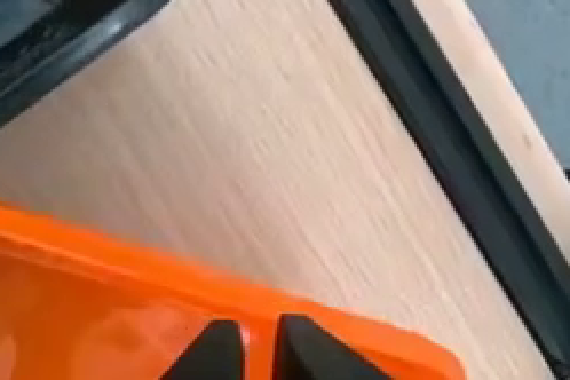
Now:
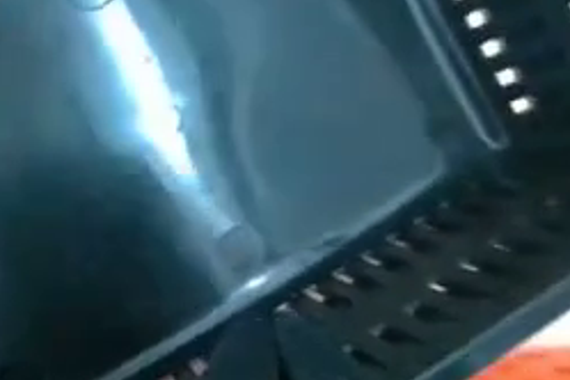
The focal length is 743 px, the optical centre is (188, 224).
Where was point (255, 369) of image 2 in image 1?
on the gripper
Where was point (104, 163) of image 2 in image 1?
out of view
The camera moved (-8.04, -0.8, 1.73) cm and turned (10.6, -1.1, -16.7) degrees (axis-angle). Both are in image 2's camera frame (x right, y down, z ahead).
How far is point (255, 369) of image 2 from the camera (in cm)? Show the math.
In image 1: it moves with the camera, so can't triangulate
Depth by eye ≈ 8.6 cm
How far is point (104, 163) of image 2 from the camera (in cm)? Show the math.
In image 1: out of view, so can't triangulate
Depth by eye ≈ 18.0 cm
